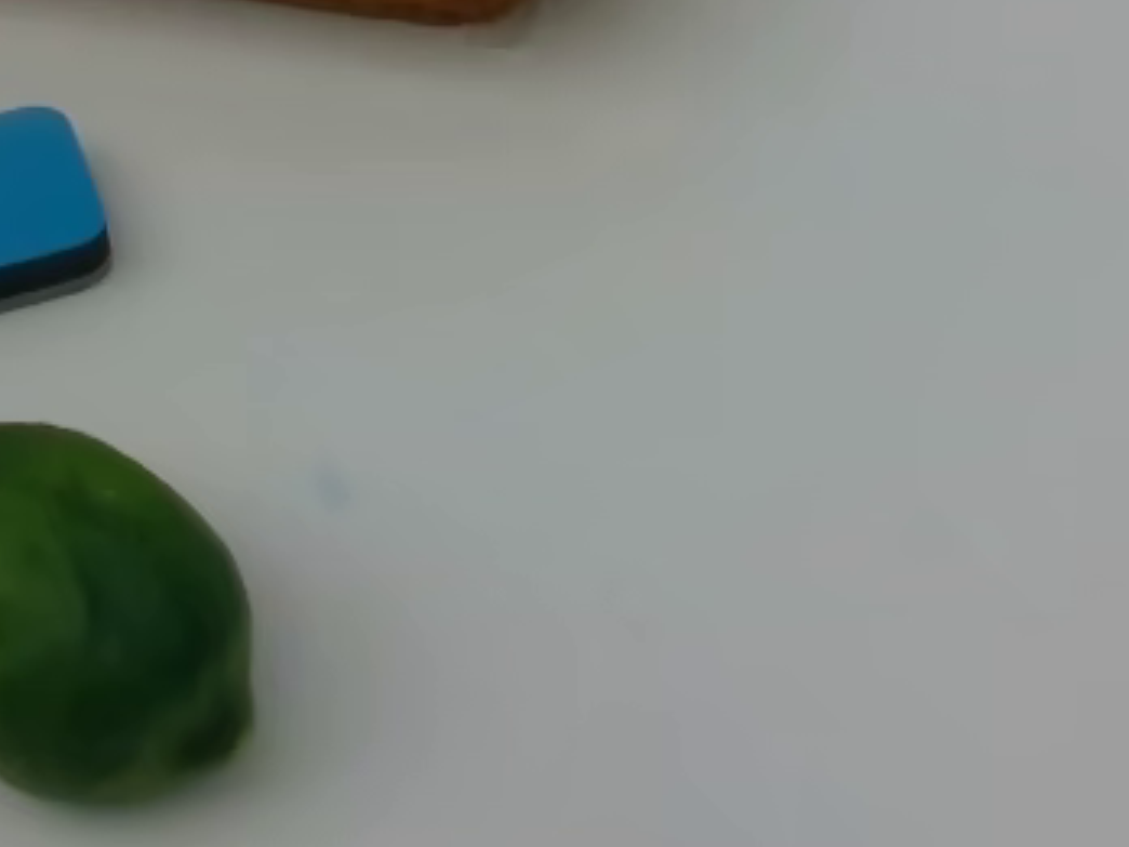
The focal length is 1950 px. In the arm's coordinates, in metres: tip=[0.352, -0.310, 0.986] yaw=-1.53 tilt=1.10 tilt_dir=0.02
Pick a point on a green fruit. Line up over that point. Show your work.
Green fruit: at (56, 608)
Spot straight below the gripper: below the picture
Offset right in the picture ≈ -0.068 m
Offset up in the picture ≈ 0.121 m
Picture right, in the arm's axes = (cos(yaw), sin(yaw)) = (cos(-1.53), sin(-1.53)) = (0.041, -0.999)
Picture up, in the arm's axes = (-sin(yaw), cos(yaw)) = (0.999, 0.041)
Move = offset right · picture right + offset up · picture up = -0.068 · (0.041, -0.999) + 0.121 · (0.999, 0.041) = (0.118, 0.073) m
New position = tip + move = (0.352, -0.310) + (0.118, 0.073) = (0.470, -0.237) m
Length of the move = √(0.118² + 0.073²) = 0.139 m
Lined up before the move (within 0.02 m)? 0.139 ≥ 0.02, so no
